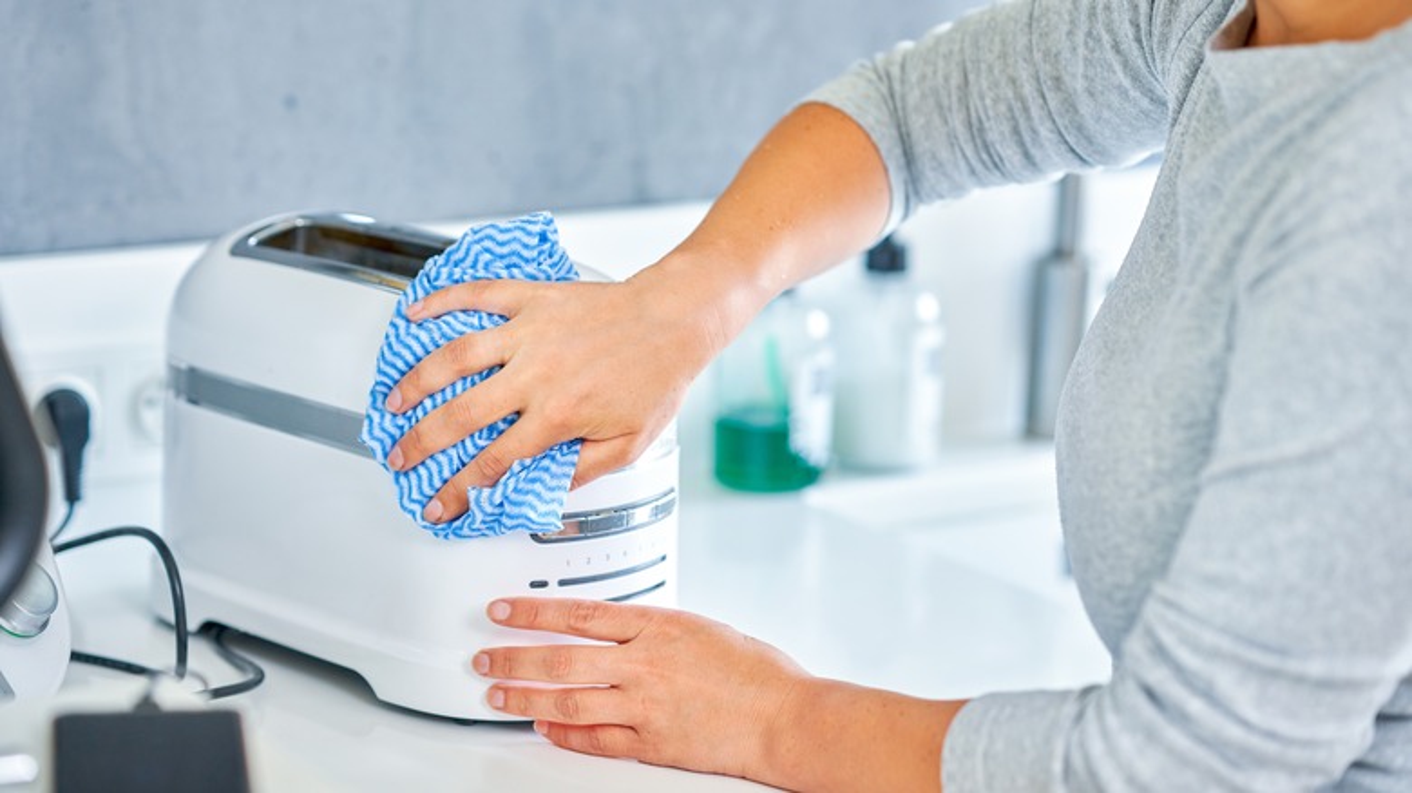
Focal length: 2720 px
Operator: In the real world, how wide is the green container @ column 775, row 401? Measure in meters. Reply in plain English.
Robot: The real width of the green container @ column 775, row 401 is roughly 0.086 m.
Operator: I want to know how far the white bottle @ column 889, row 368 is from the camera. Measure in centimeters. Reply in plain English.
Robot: The white bottle @ column 889, row 368 appears at a camera distance of 207.2 cm.
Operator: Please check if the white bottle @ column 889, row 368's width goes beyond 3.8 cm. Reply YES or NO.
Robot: YES
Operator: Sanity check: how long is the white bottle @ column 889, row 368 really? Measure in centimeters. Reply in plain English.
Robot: Tip to tip, the white bottle @ column 889, row 368 measures about 17.6 cm.
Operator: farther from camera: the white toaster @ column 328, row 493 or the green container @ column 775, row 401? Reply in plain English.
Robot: Comparing how far the white toaster @ column 328, row 493 and the green container @ column 775, row 401 are from the camera, the farther is the green container.
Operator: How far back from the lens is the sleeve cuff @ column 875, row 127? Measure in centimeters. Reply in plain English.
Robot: In this image, the depth of the sleeve cuff @ column 875, row 127 is roughly 172.0 cm.
